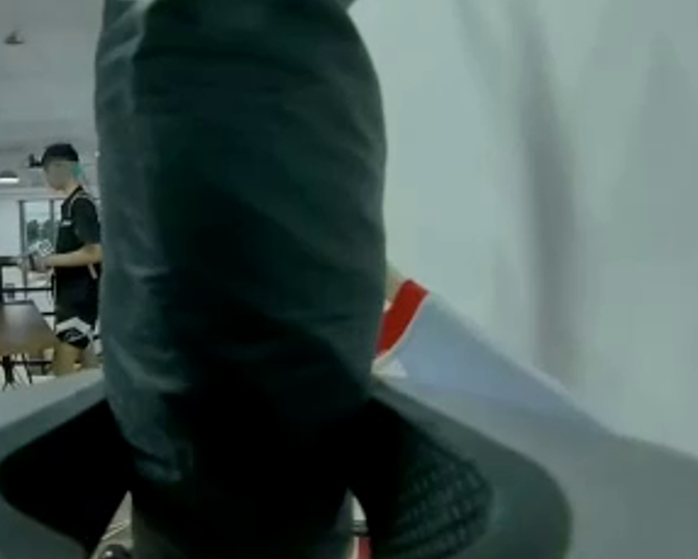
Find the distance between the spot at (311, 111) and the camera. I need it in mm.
Approx. 67 millimeters
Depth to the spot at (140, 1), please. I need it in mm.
Approx. 49 millimeters
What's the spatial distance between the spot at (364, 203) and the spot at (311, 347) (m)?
Approx. 0.03 meters
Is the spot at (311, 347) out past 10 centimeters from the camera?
No
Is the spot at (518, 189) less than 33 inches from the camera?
Yes
